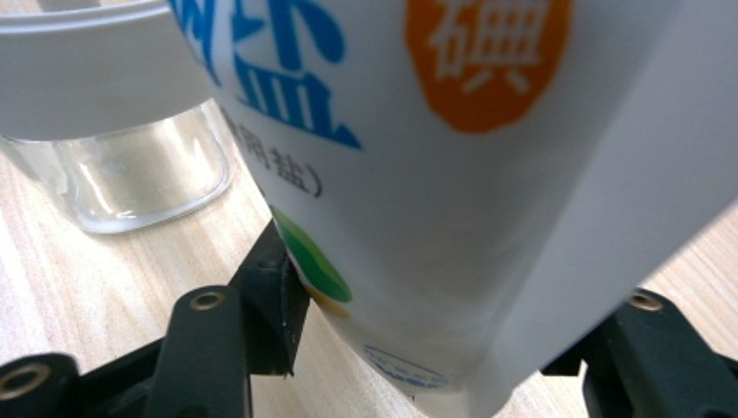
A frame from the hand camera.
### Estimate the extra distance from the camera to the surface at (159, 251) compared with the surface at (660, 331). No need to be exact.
Close to 4 inches.

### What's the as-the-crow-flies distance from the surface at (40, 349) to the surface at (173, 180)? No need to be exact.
Best guess: 3 inches.

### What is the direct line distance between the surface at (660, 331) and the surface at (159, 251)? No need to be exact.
approx 7 inches

